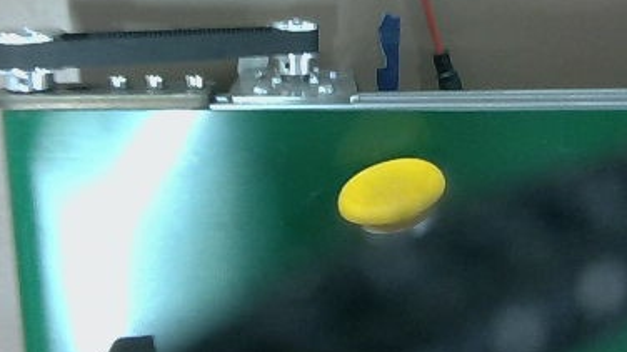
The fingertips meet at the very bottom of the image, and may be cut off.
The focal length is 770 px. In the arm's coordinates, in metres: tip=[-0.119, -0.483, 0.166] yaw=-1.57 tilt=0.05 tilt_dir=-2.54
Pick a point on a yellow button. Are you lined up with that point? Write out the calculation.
Yellow button: at (392, 194)
Where the gripper would land: (350, 170)
Offset right in the image ≈ 0.016 m
Offset up in the image ≈ -0.009 m
Image right, in the arm's axes = (cos(yaw), sin(yaw)) = (cos(-1.57), sin(-1.57)) = (0.001, -1.000)
Image up, in the arm's axes = (-sin(yaw), cos(yaw)) = (1.000, 0.001)
Move = offset right × image right + offset up × image up = 0.016 × (0.001, -1.000) + (-0.009) × (1.000, 0.001) = (-0.009, -0.016) m
Goal = tip + move = (-0.119, -0.483) + (-0.009, -0.016) = (-0.128, -0.499) m
Distance to move = √((-0.009)² + (-0.016)²) = 0.018 m
Lined up (within 0.02 m)? 0.018 < 0.02, so yes
